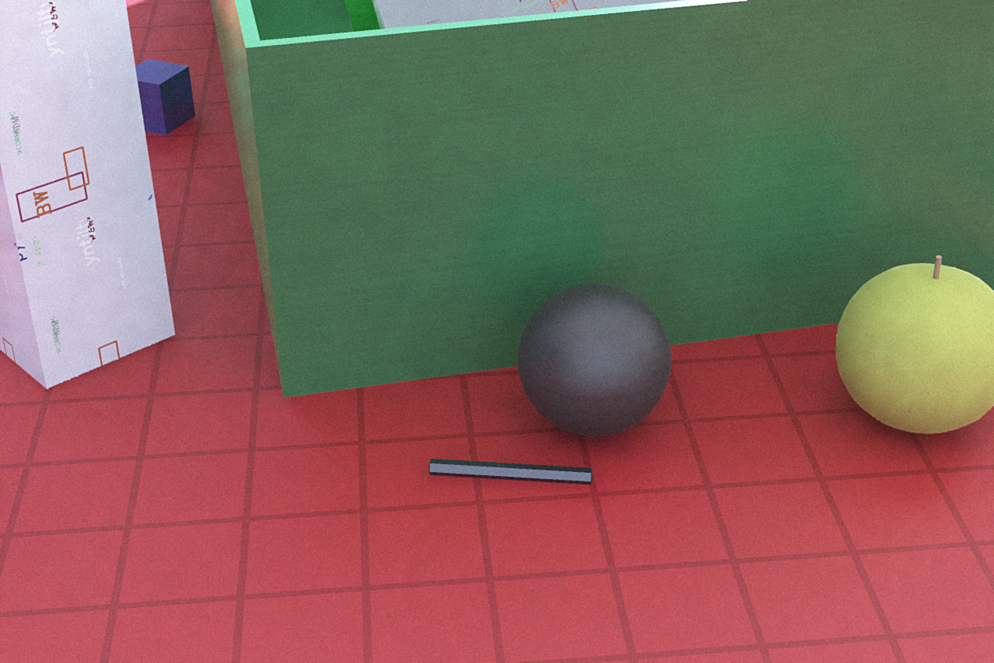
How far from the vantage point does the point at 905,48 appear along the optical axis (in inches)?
27.13

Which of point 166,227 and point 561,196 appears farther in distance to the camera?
point 166,227

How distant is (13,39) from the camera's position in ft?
2.107

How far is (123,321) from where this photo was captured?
736 mm

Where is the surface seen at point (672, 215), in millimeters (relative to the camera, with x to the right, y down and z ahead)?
(80, -53, 708)

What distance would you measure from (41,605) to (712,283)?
13.13 inches

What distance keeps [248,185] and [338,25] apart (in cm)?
32.4

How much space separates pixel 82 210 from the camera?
697 millimetres

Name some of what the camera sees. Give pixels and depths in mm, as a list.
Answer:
- ball [594,359]: 641 mm

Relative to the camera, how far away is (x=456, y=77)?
0.650 metres

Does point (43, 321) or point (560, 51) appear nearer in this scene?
point (560, 51)

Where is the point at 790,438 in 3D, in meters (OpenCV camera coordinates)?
(0.129, 0.047, 0.680)

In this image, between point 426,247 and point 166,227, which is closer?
point 426,247

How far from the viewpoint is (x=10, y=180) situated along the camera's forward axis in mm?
667

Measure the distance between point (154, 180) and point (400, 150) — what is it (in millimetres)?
293

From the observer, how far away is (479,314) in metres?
0.713

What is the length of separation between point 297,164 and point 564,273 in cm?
13.6

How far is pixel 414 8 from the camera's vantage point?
70.1 cm
